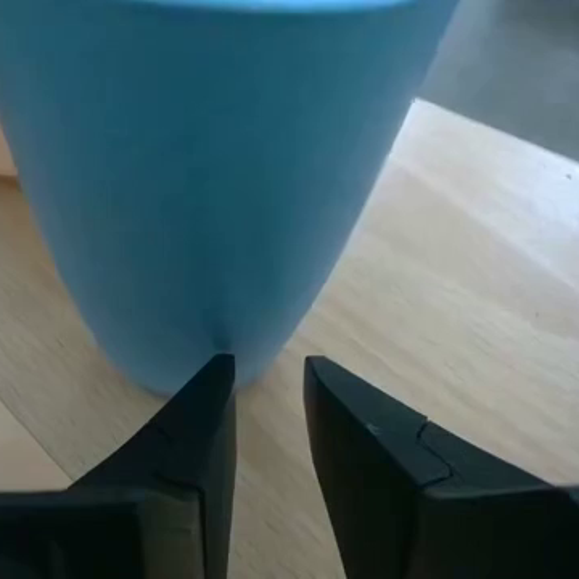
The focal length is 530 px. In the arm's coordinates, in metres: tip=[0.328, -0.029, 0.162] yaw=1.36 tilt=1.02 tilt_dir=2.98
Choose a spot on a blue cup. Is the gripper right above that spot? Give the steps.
Blue cup: at (200, 113)
Where the gripper would land: (282, 436)
Gap right in the picture ≈ -0.010 m
Gap up in the picture ≈ 0.008 m
Picture right, in the arm's axes = (cos(yaw), sin(yaw)) = (cos(1.36), sin(1.36)) = (0.209, 0.978)
Picture up, in the arm's axes = (-sin(yaw), cos(yaw)) = (-0.978, 0.209)
Move = gap right * picture right + gap up * picture up = -0.010 * (0.209, 0.978) + 0.008 * (-0.978, 0.209) = (-0.010, -0.008) m
Target = tip + move = (0.328, -0.029) + (-0.010, -0.008) = (0.318, -0.037) m
Length of the move = sqrt((-0.010)^2 + (-0.008)^2) = 0.013 m
Lined up (within 0.02 m)? 0.013 < 0.02, so yes
